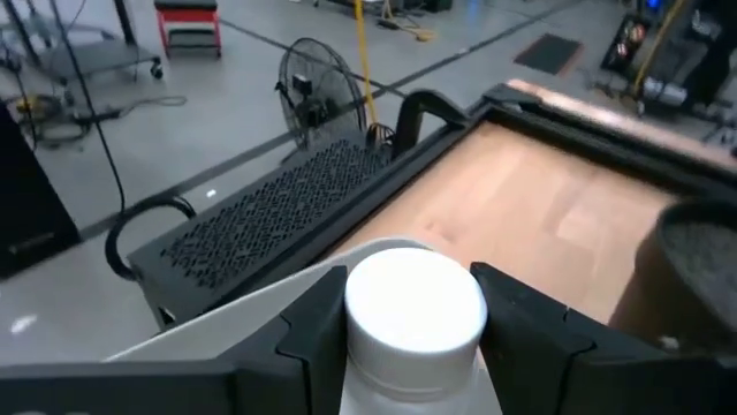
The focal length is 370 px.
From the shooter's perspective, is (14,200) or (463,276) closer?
(463,276)

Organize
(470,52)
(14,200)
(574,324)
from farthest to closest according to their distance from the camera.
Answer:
(470,52)
(14,200)
(574,324)

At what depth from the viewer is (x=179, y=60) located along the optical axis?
249.9 cm

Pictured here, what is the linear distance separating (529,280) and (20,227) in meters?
1.479

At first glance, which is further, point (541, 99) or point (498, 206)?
point (541, 99)

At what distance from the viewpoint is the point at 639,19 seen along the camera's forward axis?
10.290 feet

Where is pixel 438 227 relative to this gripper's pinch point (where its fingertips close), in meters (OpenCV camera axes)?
(0.043, -0.006, 0.187)

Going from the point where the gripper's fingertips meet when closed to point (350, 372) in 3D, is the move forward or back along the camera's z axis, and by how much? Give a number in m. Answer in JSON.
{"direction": "back", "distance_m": 0.019}

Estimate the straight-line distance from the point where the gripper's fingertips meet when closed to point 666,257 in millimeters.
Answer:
123

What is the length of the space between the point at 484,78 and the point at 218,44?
199.5 centimetres

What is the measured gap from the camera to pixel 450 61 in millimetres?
3131

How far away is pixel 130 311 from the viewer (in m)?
1.110

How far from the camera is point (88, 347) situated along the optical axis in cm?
101.7

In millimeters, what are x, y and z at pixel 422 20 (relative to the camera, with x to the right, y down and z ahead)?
(540, -2049, 3979)

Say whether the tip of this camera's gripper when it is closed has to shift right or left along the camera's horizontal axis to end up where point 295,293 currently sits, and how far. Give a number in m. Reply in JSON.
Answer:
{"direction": "left", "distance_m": 0.040}

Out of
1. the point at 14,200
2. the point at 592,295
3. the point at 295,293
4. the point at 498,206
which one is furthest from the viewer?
the point at 14,200

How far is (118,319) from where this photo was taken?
3.565ft

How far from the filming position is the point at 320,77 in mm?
1361

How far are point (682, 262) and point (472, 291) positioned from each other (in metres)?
0.148

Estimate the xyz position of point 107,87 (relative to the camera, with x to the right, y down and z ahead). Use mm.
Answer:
(-1509, -711, 2109)

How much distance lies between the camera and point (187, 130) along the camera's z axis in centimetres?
188.6

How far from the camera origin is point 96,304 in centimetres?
111.4

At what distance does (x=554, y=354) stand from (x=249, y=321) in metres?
0.109

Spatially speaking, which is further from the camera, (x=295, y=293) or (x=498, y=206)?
(x=498, y=206)

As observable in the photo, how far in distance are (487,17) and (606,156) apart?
4707 mm

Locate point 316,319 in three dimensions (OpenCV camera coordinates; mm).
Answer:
(-11, 21, 72)

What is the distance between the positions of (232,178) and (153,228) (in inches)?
16.95
